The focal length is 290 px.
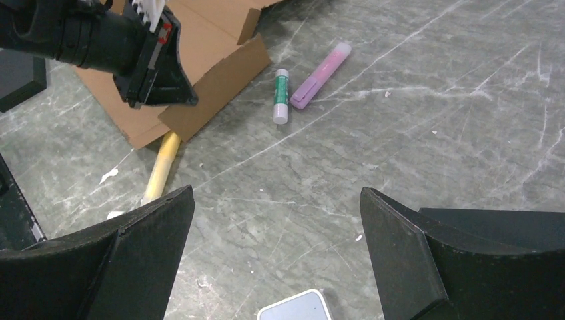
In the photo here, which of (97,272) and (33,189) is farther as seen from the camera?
(33,189)

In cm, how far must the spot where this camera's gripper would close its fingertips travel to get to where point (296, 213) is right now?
19.6

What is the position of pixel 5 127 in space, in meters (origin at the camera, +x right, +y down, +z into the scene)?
(-0.534, -0.059, 0.542)

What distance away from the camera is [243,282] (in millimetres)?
321

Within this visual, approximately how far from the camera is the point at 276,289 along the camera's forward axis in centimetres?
31.0

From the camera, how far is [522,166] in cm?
30.2

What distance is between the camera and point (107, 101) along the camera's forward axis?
459mm

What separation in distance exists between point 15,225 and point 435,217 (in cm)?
57.8

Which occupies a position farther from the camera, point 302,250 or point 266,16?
point 266,16

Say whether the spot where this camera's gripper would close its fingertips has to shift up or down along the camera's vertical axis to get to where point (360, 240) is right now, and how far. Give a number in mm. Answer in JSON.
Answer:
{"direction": "down", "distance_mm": 69}

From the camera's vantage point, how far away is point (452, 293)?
67 mm

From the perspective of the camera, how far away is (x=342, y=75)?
40.4 centimetres

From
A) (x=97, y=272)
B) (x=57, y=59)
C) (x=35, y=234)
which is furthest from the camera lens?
(x=35, y=234)

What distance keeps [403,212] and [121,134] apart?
475 millimetres

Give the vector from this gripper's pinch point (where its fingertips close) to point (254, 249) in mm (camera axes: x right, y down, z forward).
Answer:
(-32, 86, 184)

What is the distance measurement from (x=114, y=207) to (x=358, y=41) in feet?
1.389

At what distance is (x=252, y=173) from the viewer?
1.230 ft

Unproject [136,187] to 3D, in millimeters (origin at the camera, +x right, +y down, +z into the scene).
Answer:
(-215, 41, 410)

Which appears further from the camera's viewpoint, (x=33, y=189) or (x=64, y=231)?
(x=33, y=189)

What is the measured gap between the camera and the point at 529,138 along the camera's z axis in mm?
312

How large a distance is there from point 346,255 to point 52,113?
1.877 ft

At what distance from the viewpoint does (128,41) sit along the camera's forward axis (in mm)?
269

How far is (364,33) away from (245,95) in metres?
0.199

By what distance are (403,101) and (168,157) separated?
321 mm

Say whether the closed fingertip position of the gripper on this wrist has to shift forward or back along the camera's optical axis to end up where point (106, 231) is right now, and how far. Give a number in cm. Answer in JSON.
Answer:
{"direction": "back", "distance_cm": 6.2}

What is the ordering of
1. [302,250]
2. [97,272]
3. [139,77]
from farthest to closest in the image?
[302,250] > [139,77] > [97,272]

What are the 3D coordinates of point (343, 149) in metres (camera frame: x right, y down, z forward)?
(0.069, -0.012, 0.358)
